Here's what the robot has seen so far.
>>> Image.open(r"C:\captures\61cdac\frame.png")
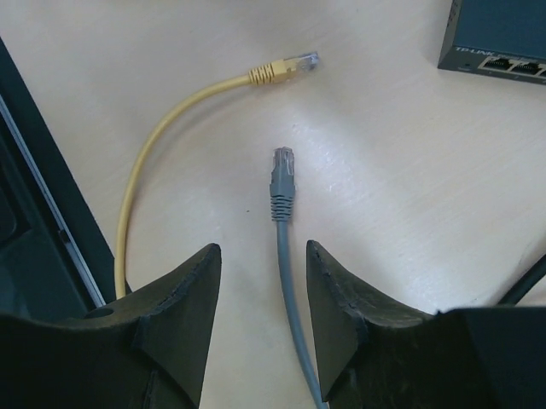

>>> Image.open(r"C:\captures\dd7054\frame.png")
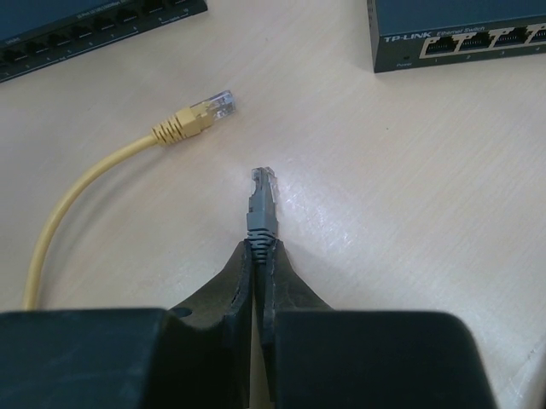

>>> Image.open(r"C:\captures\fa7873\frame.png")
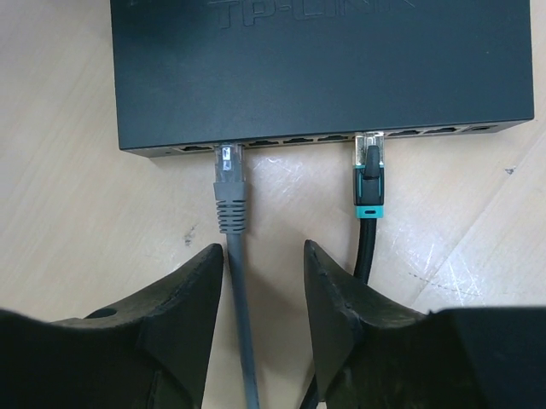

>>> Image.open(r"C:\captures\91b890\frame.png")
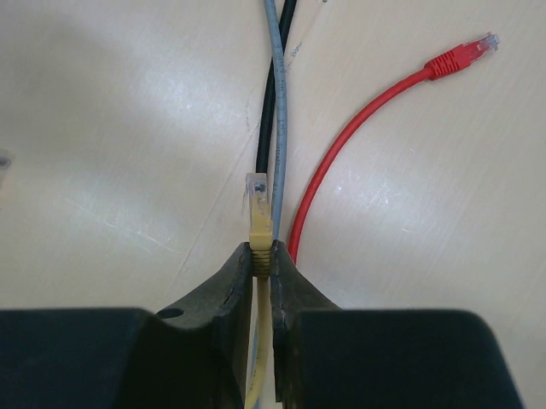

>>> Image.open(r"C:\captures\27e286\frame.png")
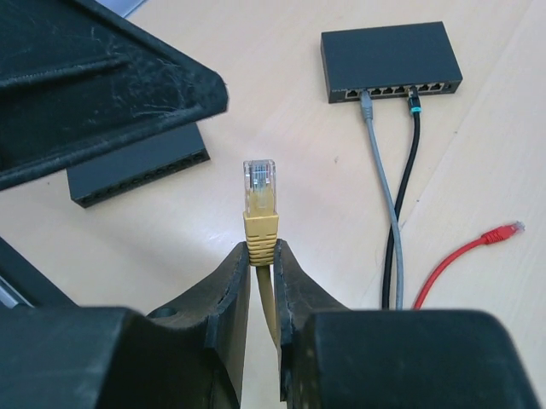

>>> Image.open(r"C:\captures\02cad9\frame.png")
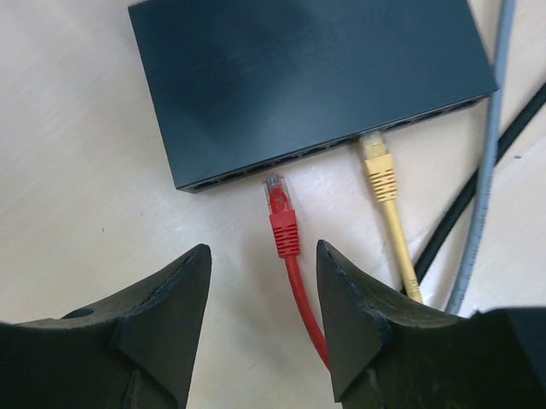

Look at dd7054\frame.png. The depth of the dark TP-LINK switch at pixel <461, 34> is 140mm.
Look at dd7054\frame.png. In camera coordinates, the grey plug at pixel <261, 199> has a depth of 146mm.
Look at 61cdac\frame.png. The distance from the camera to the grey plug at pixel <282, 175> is 195mm.
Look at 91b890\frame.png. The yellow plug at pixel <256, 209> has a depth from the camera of 136mm.
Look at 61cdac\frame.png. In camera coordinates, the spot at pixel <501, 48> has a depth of 170mm.
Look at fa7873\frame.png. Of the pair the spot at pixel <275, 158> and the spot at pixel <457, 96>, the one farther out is the spot at pixel <275, 158>.
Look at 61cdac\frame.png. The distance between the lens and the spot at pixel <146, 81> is 221mm.
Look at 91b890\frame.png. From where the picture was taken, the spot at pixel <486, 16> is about 198mm away.
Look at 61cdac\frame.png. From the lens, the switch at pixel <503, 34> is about 170mm away.
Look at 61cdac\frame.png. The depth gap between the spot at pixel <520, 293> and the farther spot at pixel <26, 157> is 53mm.
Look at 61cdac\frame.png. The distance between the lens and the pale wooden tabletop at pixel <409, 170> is 192mm.
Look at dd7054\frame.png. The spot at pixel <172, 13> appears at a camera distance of 194mm.
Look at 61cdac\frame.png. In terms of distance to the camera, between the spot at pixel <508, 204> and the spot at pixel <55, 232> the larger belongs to the spot at pixel <55, 232>.
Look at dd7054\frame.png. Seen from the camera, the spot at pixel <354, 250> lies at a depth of 144mm.
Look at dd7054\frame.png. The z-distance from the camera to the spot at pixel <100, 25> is 194mm.
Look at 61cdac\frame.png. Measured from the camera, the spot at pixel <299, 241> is 197mm away.
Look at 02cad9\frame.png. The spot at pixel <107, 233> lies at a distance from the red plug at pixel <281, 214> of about 100mm.
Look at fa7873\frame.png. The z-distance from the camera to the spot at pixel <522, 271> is 143mm.
